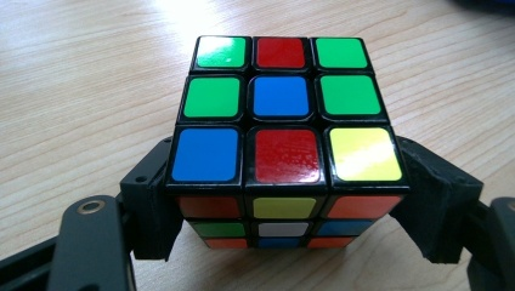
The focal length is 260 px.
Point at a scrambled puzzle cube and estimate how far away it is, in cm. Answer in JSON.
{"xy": [282, 114], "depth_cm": 6.5}
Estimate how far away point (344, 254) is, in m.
0.103
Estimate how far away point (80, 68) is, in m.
0.166
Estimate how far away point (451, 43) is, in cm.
17.3
